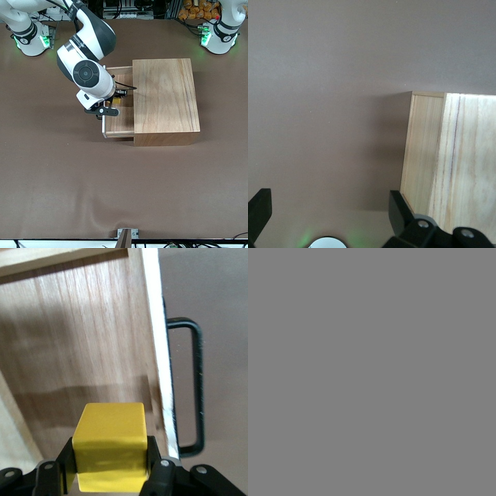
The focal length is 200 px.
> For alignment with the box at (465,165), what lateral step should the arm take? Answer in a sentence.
The lateral shift required before the jaws line up with the box at (465,165) is 27.8 centimeters right.
